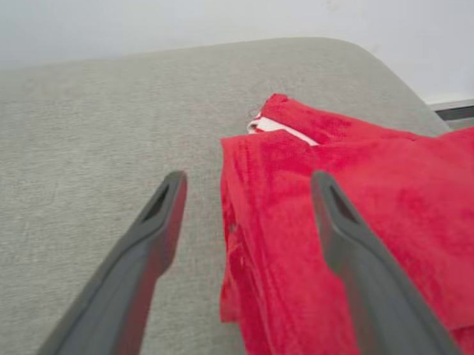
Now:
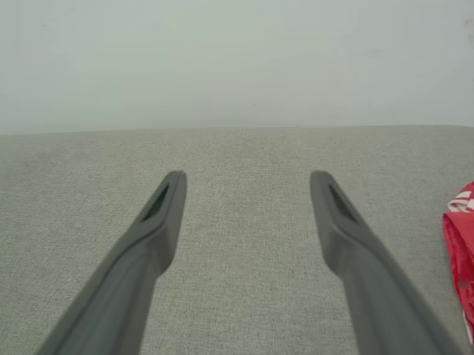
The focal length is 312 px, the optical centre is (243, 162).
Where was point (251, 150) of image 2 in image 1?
[25, 91]
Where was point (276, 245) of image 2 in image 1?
[2, 221]
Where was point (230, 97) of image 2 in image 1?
[39, 27]
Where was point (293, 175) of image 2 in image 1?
[67, 117]
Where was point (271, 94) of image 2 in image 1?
[91, 19]
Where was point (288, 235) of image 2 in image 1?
[25, 202]
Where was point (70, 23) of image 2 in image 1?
out of view
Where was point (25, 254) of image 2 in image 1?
out of view
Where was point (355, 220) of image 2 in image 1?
on the gripper
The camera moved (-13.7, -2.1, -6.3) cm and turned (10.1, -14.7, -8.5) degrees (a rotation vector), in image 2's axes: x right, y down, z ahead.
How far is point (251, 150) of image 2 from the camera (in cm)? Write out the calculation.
In image 1: (25, 91)
Lens distortion: small
With the camera's turn undone = (25, 91) rotated by (-10.1, 14.7, 8.5) degrees = (139, 131)
Shift in x = 139 - 251 = -112 px
Pixels from centre = 139 - 243 = -104 px
Depth = (focal length · move right - pixels from centre · move ahead) / shift = (312 · (-13.7) - (-104) · (-6.3)) / (-112) = (-4274.4 - 655.2) / (-112) = -4929.6 / (-112) = 44.0 cm
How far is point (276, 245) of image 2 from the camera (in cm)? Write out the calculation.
In image 1: (2, 221)
Lens distortion: too large to triangulate
Depth by eye ≈ 28.2 cm
